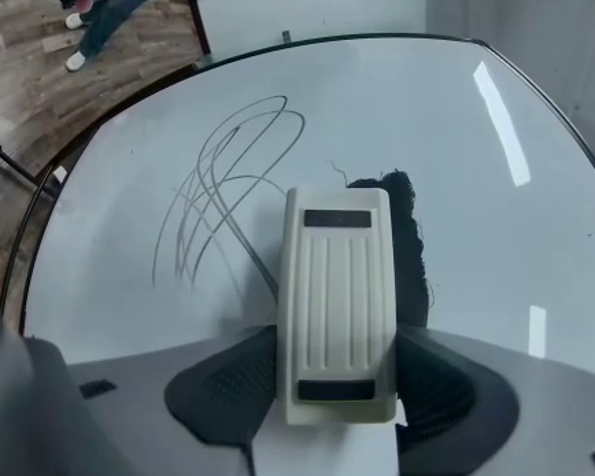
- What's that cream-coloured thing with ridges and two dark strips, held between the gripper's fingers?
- A whiteboard eraser
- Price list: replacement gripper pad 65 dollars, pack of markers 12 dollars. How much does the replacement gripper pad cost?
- 65 dollars
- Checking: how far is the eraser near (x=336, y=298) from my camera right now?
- About 8.8cm.
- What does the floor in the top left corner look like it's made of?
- It looks like wood or wood-effect planks.
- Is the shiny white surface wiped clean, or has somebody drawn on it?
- It has been drawn on, with looping dark scribbles still showing.
